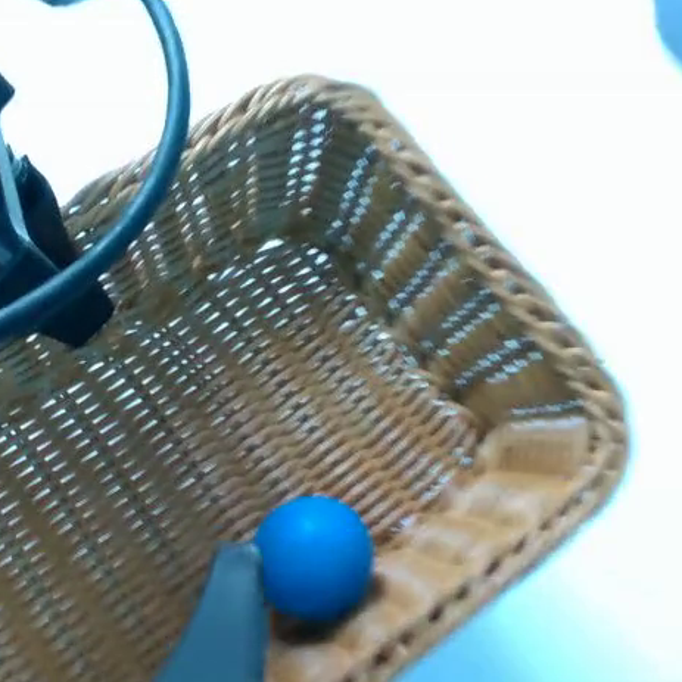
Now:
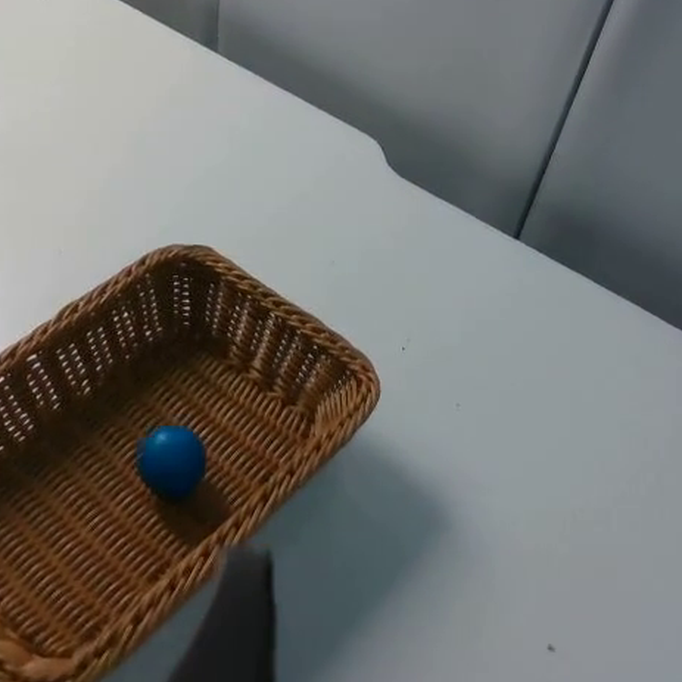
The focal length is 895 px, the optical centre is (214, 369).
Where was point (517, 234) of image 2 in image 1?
out of view
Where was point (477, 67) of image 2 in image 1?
out of view
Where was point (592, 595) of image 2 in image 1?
out of view
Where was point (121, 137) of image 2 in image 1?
out of view
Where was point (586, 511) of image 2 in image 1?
out of view
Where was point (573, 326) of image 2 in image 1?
out of view
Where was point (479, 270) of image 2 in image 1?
out of view
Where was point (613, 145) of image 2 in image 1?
out of view
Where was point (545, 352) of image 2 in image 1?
out of view
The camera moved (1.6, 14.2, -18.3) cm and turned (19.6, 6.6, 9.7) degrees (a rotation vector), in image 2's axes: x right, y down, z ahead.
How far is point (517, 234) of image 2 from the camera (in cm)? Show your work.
In image 1: out of view, so can't triangulate
Estimated depth ≈ 83.4 cm
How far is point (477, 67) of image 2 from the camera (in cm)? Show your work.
In image 1: out of view, so can't triangulate
Estimated depth ≈ 77.3 cm
